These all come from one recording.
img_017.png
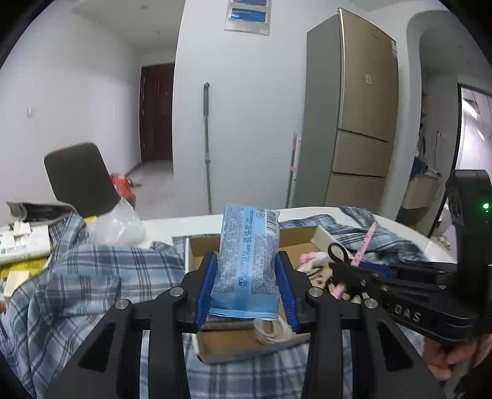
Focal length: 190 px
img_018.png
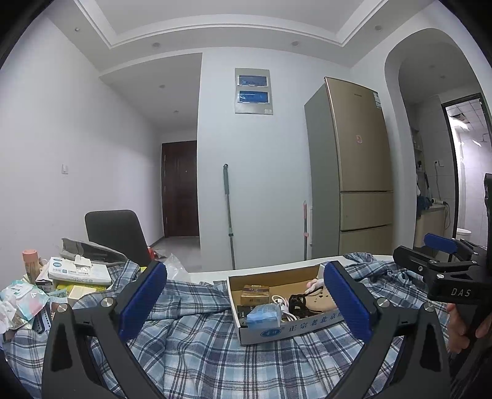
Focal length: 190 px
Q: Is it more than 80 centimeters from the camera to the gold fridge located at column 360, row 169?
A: yep
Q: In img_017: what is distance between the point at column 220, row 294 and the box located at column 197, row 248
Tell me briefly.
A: 20.1 centimeters
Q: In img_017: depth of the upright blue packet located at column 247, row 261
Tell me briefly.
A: Depth: 10.8 centimeters.
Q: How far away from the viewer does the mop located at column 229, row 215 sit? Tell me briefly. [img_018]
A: Close to 149.8 centimeters.
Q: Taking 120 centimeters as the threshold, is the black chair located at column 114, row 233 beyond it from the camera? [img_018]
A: nope
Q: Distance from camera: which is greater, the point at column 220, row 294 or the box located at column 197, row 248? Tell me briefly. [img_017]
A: It's the box located at column 197, row 248.
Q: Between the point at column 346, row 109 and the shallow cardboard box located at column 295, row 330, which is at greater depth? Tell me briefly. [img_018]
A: The point at column 346, row 109 is deeper.
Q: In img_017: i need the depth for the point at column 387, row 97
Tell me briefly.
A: Estimated at 79.2 centimeters.
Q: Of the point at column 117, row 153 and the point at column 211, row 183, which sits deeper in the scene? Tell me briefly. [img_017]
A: The point at column 117, row 153 is farther.
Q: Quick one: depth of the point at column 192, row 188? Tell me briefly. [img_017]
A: It's 138.6 centimeters away.
